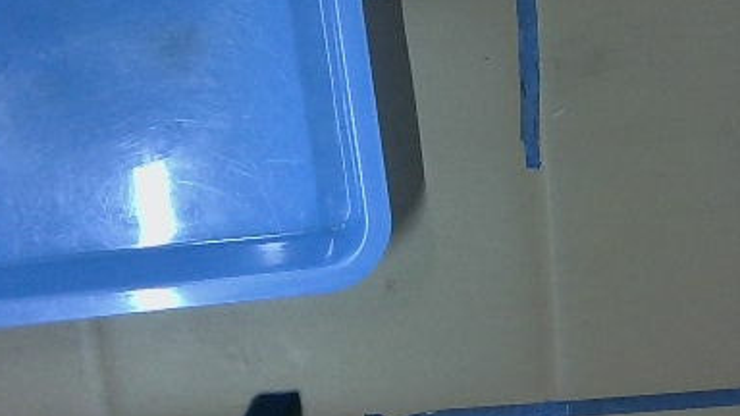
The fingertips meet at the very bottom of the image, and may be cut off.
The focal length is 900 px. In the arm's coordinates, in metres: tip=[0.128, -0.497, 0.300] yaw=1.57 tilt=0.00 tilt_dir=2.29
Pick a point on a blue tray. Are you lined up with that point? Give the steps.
Blue tray: pixel (130, 108)
Where the gripper would land: (528, 131)
Error right in the image ~ -0.205 m
Error up in the image ~ 0.017 m
Image right, in the arm's axes = (cos(yaw), sin(yaw)) = (cos(1.57), sin(1.57)) = (0.001, 1.000)
Image up, in the arm's axes = (-sin(yaw), cos(yaw)) = (-1.000, 0.001)
Move = error right * image right + error up * image up = -0.205 * (0.001, 1.000) + 0.017 * (-1.000, 0.001) = (-0.017, -0.205) m
Goal = tip + move = (0.128, -0.497) + (-0.017, -0.205) = (0.111, -0.702) m
Distance to move = sqrt((-0.017)**2 + (-0.205)**2) = 0.206 m
Lined up (within 0.02 m)? 0.206 >= 0.02, so no
